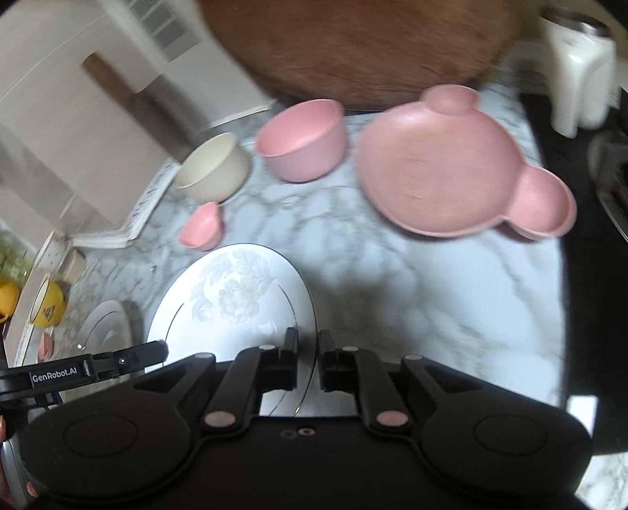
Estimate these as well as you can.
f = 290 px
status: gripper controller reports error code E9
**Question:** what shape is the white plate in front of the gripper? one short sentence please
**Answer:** the white plate is round.

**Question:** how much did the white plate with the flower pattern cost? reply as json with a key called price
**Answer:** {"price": "can't tell from the photo"}

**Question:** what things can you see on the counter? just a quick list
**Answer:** pink bowl, cream bowl, small pink dish, pink plate, white floral plate

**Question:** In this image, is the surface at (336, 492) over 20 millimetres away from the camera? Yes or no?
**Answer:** yes

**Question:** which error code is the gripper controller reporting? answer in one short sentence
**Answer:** the gripper controller is reporting error code E9.

